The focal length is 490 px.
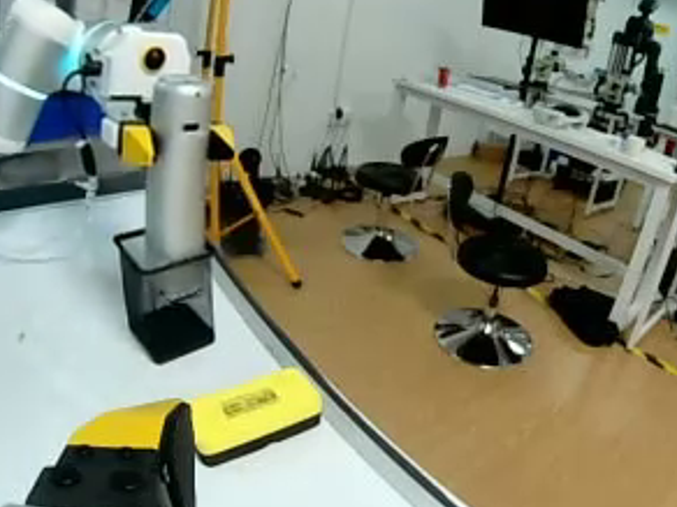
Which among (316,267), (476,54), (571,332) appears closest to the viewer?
(571,332)

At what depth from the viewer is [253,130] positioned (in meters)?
2.772

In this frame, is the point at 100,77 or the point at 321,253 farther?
the point at 321,253

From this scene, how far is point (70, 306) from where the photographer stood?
1.587 feet

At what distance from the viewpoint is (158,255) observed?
41.2 centimetres

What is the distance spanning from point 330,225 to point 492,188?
141.1cm

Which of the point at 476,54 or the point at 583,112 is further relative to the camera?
the point at 476,54

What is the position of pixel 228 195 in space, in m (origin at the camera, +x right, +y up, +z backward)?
(-0.521, 0.256, -2.238)

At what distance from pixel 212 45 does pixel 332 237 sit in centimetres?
110.0

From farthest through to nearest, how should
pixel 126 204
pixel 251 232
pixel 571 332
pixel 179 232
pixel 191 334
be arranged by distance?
pixel 251 232 → pixel 571 332 → pixel 126 204 → pixel 191 334 → pixel 179 232

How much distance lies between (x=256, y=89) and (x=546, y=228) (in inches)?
70.90

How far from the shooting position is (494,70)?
371.0 cm

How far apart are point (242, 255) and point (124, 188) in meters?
1.447

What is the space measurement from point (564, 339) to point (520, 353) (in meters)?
0.254

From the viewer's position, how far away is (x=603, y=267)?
7.035ft

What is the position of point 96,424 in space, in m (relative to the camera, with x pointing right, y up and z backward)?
(-0.061, -0.041, -0.103)

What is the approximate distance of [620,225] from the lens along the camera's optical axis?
9.566 ft

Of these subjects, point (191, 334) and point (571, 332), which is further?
point (571, 332)

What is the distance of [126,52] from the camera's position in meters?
0.398

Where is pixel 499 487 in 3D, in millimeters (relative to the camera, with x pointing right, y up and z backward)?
(399, -655, -1184)

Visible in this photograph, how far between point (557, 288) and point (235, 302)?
1877 mm

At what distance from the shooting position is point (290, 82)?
2.765m

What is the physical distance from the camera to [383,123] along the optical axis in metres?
3.317
